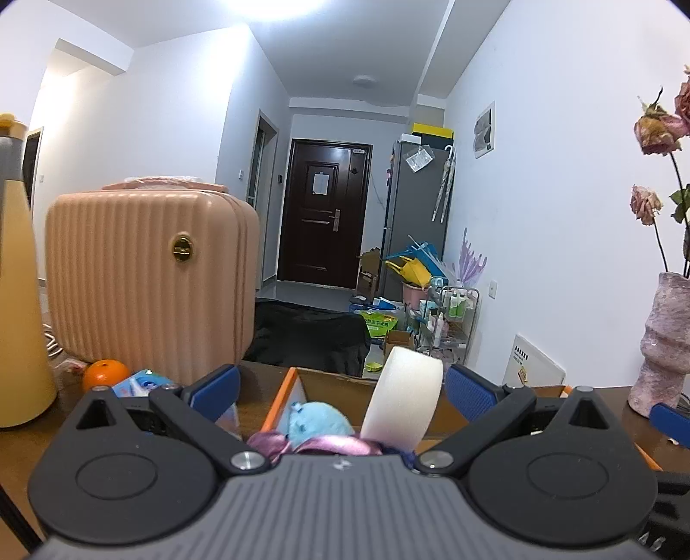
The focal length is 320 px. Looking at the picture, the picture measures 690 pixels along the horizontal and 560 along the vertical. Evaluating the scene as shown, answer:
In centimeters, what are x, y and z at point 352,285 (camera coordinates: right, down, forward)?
(13.6, -3.1, 481.1)

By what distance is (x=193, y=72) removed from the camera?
7.172 ft

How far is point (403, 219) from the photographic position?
283.3 cm

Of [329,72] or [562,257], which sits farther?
[329,72]

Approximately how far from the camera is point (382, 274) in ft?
9.684

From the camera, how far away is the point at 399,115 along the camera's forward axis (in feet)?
13.083

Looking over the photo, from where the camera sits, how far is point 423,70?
272.5 centimetres

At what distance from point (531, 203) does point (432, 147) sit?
171.9cm

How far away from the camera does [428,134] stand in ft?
9.076

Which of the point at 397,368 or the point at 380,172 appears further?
the point at 380,172

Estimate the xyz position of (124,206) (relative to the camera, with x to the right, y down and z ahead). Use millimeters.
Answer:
(-243, -90, 289)

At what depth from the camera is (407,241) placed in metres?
2.862

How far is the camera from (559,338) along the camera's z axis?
994mm

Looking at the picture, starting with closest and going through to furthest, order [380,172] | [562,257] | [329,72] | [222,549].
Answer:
[222,549], [562,257], [329,72], [380,172]

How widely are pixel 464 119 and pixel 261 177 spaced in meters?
2.469

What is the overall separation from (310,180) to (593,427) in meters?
4.777

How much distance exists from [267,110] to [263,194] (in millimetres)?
1058

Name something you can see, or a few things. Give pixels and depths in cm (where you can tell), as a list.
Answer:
- yellow bottle (17, 309)
- white foam cylinder (403, 396): 16.1 cm
- pink ribbed suitcase (147, 280): 30.5 cm
- light blue plush (312, 422): 23.4 cm
- blue tissue pack (142, 383)
- orange-edged cardboard box (276, 404): 24.4 cm
